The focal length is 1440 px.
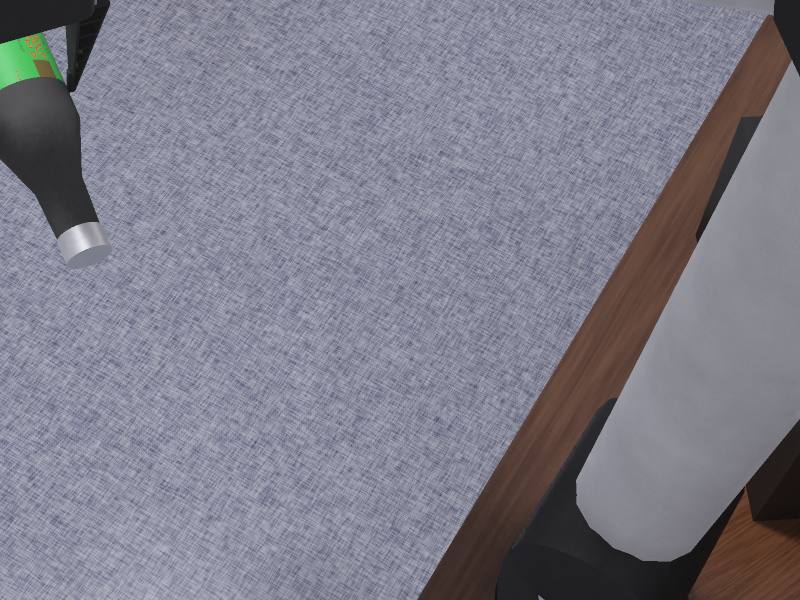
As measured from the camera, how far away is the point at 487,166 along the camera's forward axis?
7.171 feet

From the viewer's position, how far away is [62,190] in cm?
90.4

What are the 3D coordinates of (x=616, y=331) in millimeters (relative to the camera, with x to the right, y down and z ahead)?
(179, 26, 1189)

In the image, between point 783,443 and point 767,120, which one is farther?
point 783,443

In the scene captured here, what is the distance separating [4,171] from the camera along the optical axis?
2.160 metres

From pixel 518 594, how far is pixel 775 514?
21.5cm

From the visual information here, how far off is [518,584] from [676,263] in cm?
33.1

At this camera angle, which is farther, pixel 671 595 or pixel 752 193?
pixel 671 595

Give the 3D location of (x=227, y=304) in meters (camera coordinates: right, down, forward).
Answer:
(-0.247, 0.006, 2.060)

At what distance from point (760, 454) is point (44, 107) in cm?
49.0

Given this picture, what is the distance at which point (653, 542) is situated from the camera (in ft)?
2.678

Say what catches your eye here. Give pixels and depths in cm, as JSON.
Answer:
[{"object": "bottle", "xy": [48, 147], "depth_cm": 90.6}]

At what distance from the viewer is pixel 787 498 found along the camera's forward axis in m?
1.071

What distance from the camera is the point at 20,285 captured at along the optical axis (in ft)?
6.779

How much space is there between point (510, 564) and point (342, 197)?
3.820 ft

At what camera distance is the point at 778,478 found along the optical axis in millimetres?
1043

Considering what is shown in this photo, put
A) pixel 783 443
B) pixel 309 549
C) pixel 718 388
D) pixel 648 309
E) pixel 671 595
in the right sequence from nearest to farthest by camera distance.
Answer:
pixel 718 388, pixel 671 595, pixel 783 443, pixel 648 309, pixel 309 549

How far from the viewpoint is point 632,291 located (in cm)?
120.8
